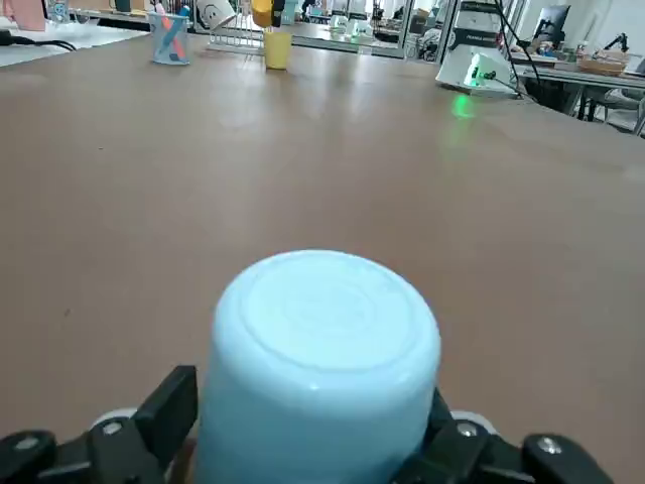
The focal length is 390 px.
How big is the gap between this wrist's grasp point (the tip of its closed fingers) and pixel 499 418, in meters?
0.089

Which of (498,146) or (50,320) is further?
(498,146)

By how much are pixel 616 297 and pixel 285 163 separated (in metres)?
0.307

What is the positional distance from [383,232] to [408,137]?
311 mm

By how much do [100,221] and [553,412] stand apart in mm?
292

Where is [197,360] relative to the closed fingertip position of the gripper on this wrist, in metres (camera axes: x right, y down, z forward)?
(-0.050, 0.001, 0.021)

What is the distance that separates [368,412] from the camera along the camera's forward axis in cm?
8.2

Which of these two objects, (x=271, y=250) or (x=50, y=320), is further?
(x=271, y=250)

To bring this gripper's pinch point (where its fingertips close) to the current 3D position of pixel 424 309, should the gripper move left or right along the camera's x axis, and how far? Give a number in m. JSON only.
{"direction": "right", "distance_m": 0.035}

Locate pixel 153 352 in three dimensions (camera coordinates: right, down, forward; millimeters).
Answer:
(-78, 48, 178)

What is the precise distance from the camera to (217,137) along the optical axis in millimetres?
463

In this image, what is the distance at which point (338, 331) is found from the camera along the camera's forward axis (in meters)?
0.091

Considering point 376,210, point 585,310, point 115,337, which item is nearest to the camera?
point 115,337

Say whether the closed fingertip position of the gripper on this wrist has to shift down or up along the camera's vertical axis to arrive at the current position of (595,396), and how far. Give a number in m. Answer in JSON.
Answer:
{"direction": "down", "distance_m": 0.021}

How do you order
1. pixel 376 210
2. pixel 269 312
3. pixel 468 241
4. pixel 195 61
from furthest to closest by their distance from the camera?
1. pixel 195 61
2. pixel 376 210
3. pixel 468 241
4. pixel 269 312

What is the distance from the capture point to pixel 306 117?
59.9 centimetres

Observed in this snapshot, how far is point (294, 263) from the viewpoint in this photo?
0.108 m

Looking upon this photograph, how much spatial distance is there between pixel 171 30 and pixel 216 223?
31.69 inches

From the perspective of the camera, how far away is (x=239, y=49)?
4.230 ft

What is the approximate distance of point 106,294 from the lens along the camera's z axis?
208 millimetres

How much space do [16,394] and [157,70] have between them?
81.8 centimetres

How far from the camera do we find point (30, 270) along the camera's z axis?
21.7cm

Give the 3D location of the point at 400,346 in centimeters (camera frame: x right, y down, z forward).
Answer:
(1.8, 2.3, 9.0)

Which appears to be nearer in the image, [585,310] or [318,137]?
[585,310]

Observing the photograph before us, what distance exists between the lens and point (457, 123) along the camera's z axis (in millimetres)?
689

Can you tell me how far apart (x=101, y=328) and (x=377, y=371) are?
15.8cm

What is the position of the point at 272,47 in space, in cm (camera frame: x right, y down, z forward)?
(-13.6, -52.6, 102.5)
